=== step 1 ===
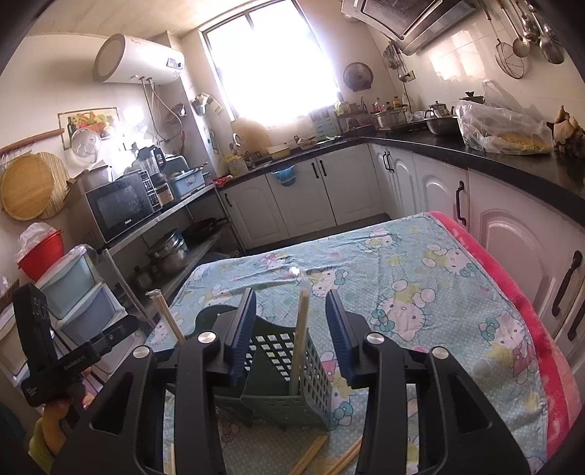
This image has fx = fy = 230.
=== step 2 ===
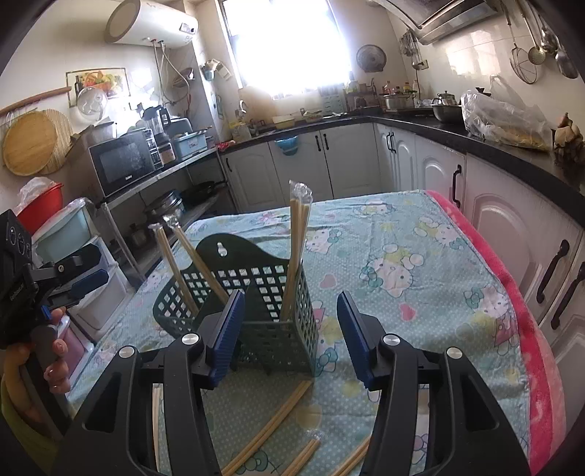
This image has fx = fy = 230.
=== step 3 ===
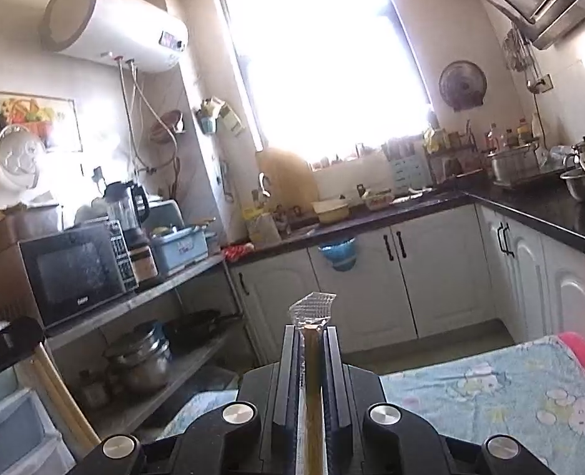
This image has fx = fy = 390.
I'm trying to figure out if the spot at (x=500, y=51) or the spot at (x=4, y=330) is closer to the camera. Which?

The spot at (x=4, y=330)

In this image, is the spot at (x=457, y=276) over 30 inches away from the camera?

Yes

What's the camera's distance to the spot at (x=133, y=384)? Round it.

48 inches

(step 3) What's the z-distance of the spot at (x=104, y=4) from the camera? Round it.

54 inches

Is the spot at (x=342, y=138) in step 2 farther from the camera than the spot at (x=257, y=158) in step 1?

No

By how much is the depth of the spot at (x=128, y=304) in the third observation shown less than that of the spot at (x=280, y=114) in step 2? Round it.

29 inches

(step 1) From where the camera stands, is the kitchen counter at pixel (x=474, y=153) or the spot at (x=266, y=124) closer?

The kitchen counter at pixel (x=474, y=153)

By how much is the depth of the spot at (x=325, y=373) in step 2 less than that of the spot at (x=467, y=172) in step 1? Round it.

7 inches

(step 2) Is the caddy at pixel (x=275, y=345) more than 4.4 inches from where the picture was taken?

Yes

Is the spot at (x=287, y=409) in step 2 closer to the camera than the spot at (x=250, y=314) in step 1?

No

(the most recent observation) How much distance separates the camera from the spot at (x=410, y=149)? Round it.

84 inches

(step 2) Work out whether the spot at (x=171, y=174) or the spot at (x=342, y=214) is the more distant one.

The spot at (x=171, y=174)

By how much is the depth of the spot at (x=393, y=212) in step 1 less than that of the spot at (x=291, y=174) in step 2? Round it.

11 inches

